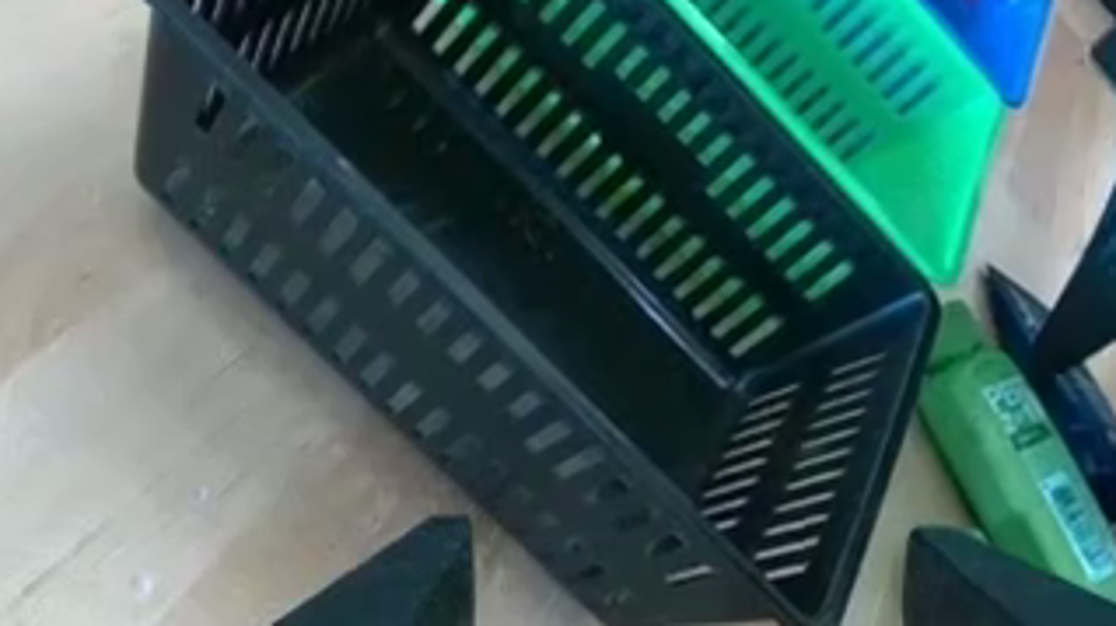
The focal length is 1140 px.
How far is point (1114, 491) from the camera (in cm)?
34.9
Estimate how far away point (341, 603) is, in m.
0.08
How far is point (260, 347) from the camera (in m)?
0.22
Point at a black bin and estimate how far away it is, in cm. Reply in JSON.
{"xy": [460, 148], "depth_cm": 27.9}
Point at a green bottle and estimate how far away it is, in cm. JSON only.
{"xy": [1019, 480], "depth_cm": 31.3}
